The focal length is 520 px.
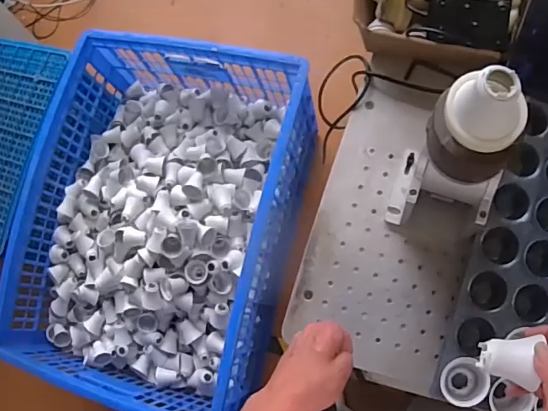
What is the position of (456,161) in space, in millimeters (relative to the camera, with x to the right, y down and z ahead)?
(148, -37, 405)

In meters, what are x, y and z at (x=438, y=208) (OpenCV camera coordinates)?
(0.201, 0.002, 0.612)

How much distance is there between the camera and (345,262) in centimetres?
61.9

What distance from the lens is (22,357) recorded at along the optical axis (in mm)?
1115

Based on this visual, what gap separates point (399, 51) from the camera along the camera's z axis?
0.656 metres

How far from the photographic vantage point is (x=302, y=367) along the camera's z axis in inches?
17.45

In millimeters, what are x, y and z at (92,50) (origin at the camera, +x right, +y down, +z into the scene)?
(-494, -401, 1262)

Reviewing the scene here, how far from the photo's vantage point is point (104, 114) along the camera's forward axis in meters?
1.460

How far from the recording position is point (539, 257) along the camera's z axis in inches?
21.65

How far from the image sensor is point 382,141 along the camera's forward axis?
25.35 inches

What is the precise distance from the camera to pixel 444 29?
57.8cm

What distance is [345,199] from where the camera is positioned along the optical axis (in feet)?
2.088
